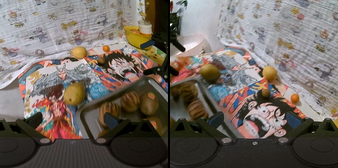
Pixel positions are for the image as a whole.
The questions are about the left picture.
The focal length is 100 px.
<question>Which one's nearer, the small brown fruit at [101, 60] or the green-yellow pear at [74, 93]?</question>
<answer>The green-yellow pear, I think.</answer>
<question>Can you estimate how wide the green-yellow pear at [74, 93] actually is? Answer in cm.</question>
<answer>Close to 5.7 centimetres.</answer>
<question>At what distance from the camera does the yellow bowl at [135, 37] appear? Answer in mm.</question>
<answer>About 368 millimetres from the camera.</answer>
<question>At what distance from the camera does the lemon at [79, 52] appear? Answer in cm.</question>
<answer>About 37.9 centimetres from the camera.</answer>
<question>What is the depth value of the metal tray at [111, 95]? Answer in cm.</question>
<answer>24.8 centimetres or so.</answer>
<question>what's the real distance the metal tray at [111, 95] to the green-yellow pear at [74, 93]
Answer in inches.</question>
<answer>Roughly 4.1 inches.</answer>
